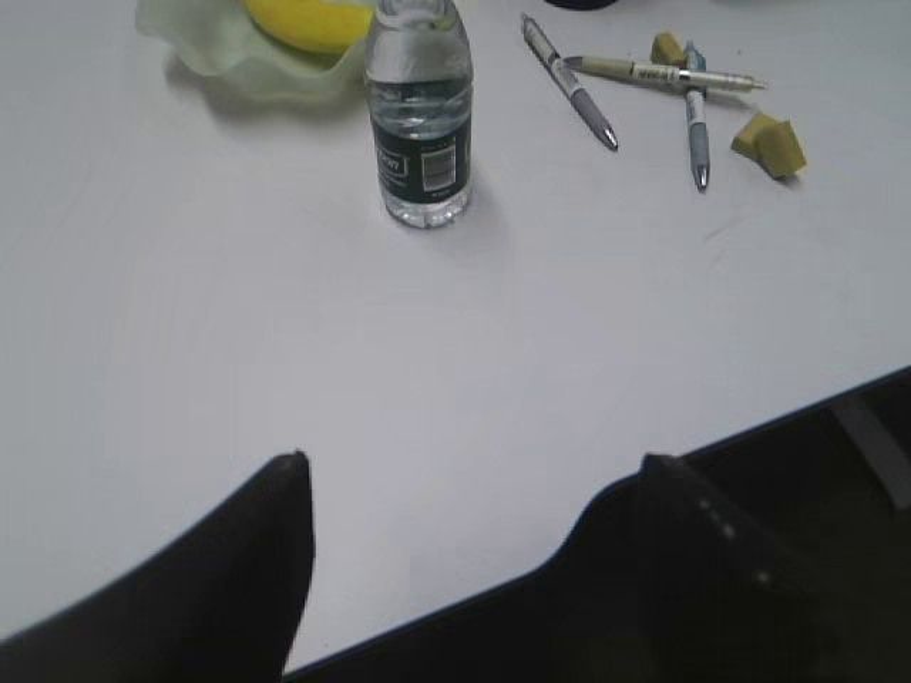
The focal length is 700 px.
### How much more forward travel do the fingers need to be level with the bottle at (419, 53)? Measure in inches.
10.6 inches

### How far should you strafe to line up with the bottle at (419, 53)? Measure in inches.
0.9 inches to the left

### distance camera the dull yellow eraser at (779, 150)
Measure in inches.
17.7 inches

